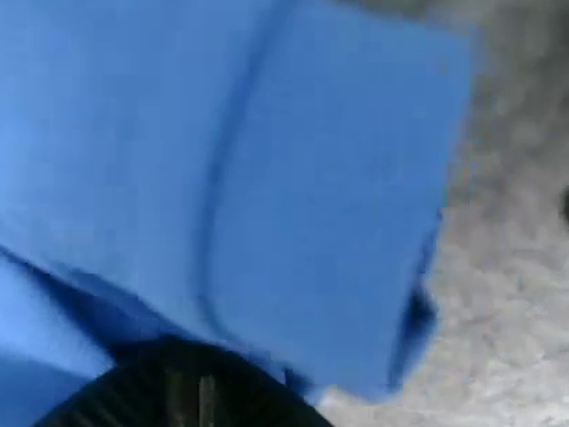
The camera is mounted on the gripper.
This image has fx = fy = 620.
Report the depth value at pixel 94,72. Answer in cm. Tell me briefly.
Along the camera's viewing axis, pixel 94,72 is 7.5cm out.
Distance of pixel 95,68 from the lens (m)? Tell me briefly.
Pixel 95,68 sits 0.075m from the camera.
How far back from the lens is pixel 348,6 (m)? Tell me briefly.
Along the camera's viewing axis, pixel 348,6 is 0.074m out.
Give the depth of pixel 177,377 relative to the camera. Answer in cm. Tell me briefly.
Pixel 177,377 is at a depth of 11.5cm.
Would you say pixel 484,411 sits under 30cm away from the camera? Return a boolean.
true
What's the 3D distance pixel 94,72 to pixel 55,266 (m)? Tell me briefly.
Between pixel 94,72 and pixel 55,266, the distance is 0.044m.
